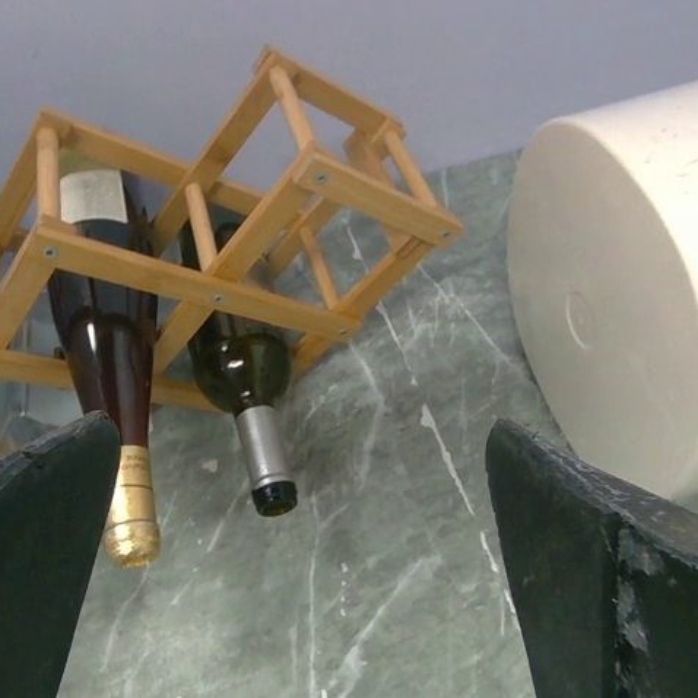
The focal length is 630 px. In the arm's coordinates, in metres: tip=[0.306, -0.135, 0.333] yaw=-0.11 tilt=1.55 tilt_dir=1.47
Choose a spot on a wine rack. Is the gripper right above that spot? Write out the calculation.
Wine rack: at (326, 183)
Going straight down, the gripper lands at: (364, 688)
Error right in the picture ≈ -0.006 m
Error up in the picture ≈ 0.215 m
Picture right, in the arm's axes = (cos(yaw), sin(yaw)) = (cos(-0.11), sin(-0.11)) = (0.994, -0.110)
Picture up, in the arm's axes = (-sin(yaw), cos(yaw)) = (0.110, 0.994)
Move = error right * picture right + error up * picture up = -0.006 * (0.994, -0.110) + 0.215 * (0.110, 0.994) = (0.018, 0.214) m
New position = tip + move = (0.306, -0.135) + (0.018, 0.214) = (0.324, 0.079) m
Length of the move = sqrt(0.018^2 + 0.214^2) = 0.215 m
Lined up (within 0.02 m)? 0.215 >= 0.02, so no
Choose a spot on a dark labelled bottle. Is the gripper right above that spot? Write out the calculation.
Dark labelled bottle: at (102, 313)
Going straight down, the gripper lands at: (364, 688)
Error right in the picture ≈ -0.154 m
Error up in the picture ≈ 0.185 m
Picture right, in the arm's axes = (cos(yaw), sin(yaw)) = (cos(-0.11), sin(-0.11)) = (0.994, -0.110)
Picture up, in the arm's axes = (-sin(yaw), cos(yaw)) = (0.110, 0.994)
Move = error right * picture right + error up * picture up = -0.154 * (0.994, -0.110) + 0.185 * (0.110, 0.994) = (-0.133, 0.201) m
New position = tip + move = (0.306, -0.135) + (-0.133, 0.201) = (0.173, 0.066) m
Length of the move = sqrt((-0.133)^2 + 0.201^2) = 0.241 m
Lined up (within 0.02 m)? 0.241 >= 0.02, so no
